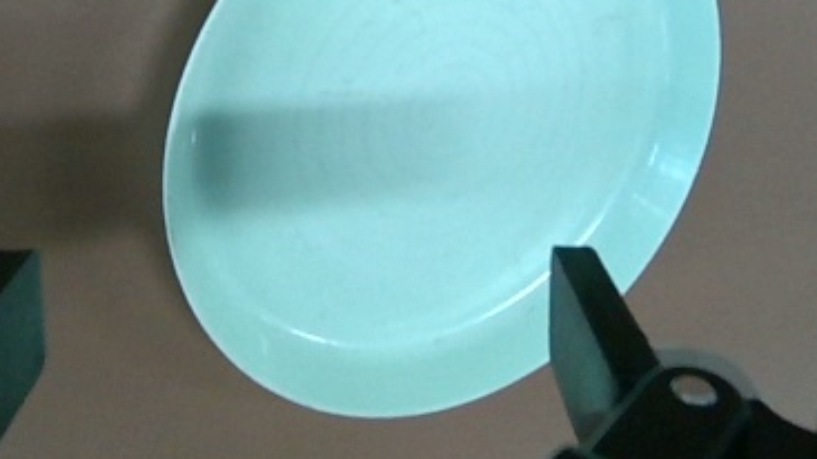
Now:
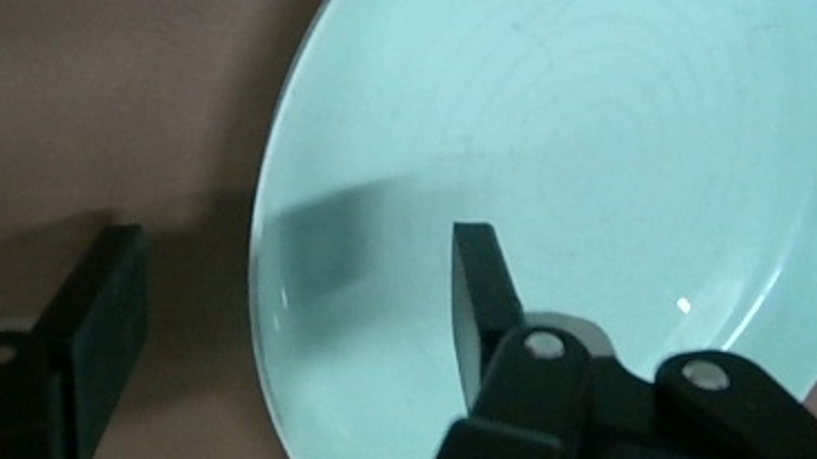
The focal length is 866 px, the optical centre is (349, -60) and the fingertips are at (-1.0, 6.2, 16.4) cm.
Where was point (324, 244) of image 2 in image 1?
[227, 148]
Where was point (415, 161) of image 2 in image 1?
[305, 93]
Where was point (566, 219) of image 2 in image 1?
[427, 151]
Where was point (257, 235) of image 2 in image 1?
[172, 135]
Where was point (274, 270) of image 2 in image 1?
[185, 160]
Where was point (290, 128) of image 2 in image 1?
[204, 59]
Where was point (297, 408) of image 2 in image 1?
[195, 261]
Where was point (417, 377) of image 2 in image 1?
[296, 258]
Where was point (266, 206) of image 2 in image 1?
[180, 115]
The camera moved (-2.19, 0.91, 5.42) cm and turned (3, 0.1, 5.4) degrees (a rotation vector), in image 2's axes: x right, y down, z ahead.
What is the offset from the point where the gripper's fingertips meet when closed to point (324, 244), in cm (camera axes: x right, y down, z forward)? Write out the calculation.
In image 1: (227, 148)
Lens distortion: small
Corrected for the turn = (227, 148) rotated by (-3, -0.1, -5.4) degrees = (246, 207)
Disparity in x = 246 - 324 = -78 px
Pixels from centre = 246 - 349 = -103 px
Depth = (focal length · move right - pixels from centre · move ahead) / disparity = (866 · (-2.19) - (-103) · 5.42) / (-78) = (-1896.54 - (-558.26)) / (-78) = -1338.28 / (-78) = 17.2 cm
Right of the camera = (x - centre x) · depth / focal length = (324 - 349) · 17.2 / 866 = -0.5 cm
Down from the camera = (y - centre y) · depth / focal length = (244 - (-60)) · 17.2 / 866 = 6.0 cm
Offset = (right, down, depth) - fingertips = (-0.5, 6.0, 17.2) - (-1.0, 6.2, 16.4) = (0.5, -0.2, 0.8) cm
Is that point where the fingertips would close? maybe
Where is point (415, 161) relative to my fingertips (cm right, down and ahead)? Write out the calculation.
In image 1: (305, 93)
Lens distortion: small
Corrected for the turn = (305, 93) rotated by (-3, -0.1, -5.4) degrees = (320, 144)
Disparity in x = 320 - 415 = -95 px
Pixels from centre = 320 - 349 = -29 px
Depth = (focal length · move right - pixels from centre · move ahead) / disparity = (866 · (-2.19) - (-29) · 5.42) / (-95) = (-1896.54 - (-157.18)) / (-95) = -1739.36 / (-95) = 18.3 cm
Right of the camera = (x - centre x) · depth / focal length = (415 - 349) · 18.3 / 866 = 1.4 cm
Down from the camera = (y - centre y) · depth / focal length = (161 - (-60)) · 18.3 / 866 = 4.7 cm
Offset = (right, down, depth) - fingertips = (1.4, 4.7, 18.3) - (-1.0, 6.2, 16.4) = (2.4, -1.5, 1.9) cm
Is that point where the fingertips would close? no
